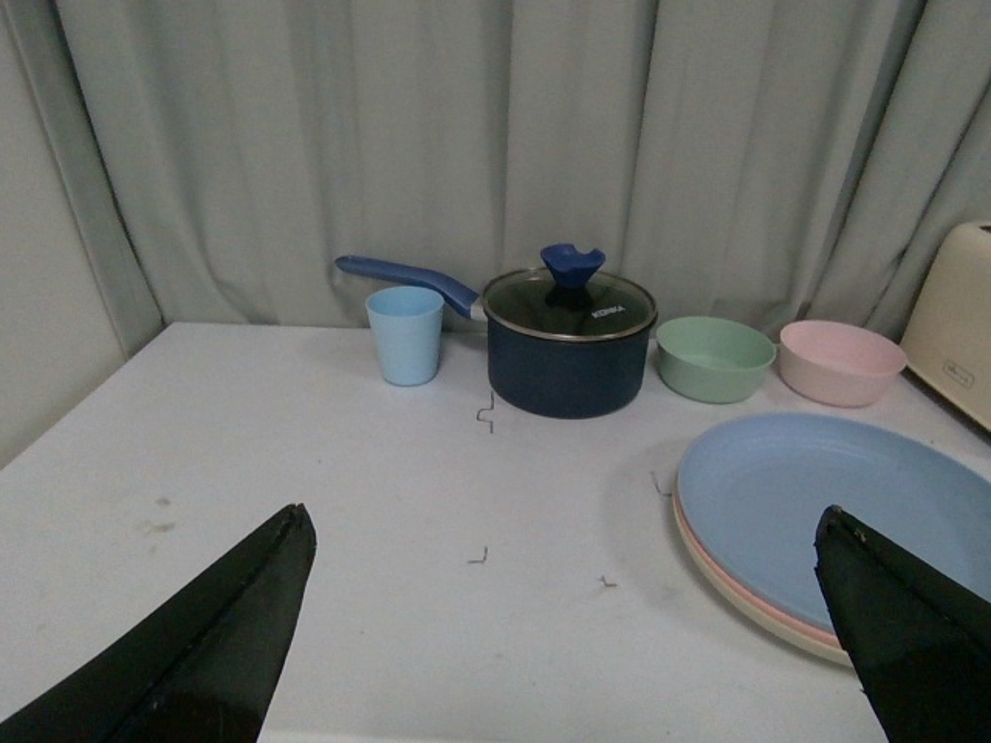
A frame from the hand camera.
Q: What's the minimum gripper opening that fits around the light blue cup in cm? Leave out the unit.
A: 6
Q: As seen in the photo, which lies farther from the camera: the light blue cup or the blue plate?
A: light blue cup
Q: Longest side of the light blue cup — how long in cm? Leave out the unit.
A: 10
